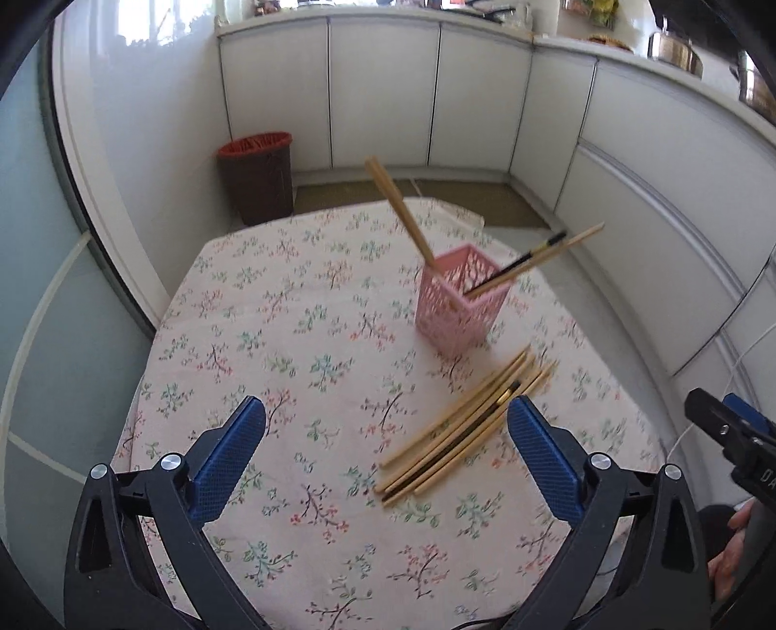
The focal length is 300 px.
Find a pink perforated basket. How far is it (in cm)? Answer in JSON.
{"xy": [454, 322], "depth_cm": 29.2}
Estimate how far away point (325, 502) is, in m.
0.229
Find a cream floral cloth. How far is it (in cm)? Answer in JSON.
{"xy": [295, 313], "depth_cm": 37.2}
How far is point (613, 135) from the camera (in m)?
0.555
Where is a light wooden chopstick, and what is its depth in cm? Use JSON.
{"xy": [491, 379], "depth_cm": 31.4}
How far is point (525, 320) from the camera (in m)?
0.378
